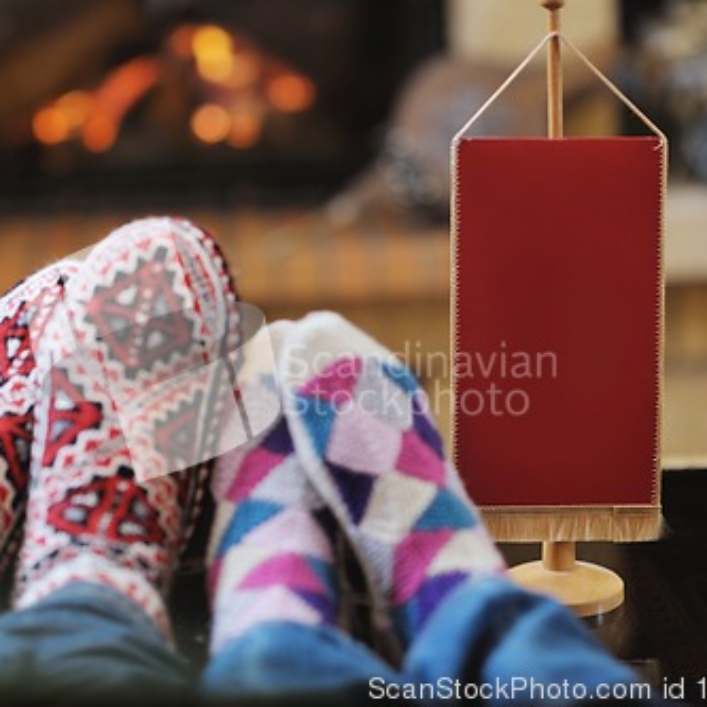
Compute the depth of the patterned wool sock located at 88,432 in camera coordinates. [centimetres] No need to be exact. 157 cm
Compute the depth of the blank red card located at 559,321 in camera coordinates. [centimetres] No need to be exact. 155 cm
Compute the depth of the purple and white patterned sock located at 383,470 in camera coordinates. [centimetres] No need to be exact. 151 cm
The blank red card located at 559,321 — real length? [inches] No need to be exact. 9 in
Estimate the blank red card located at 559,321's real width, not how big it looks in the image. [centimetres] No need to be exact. 13 cm
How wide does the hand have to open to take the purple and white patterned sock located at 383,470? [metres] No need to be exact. 0.08 m
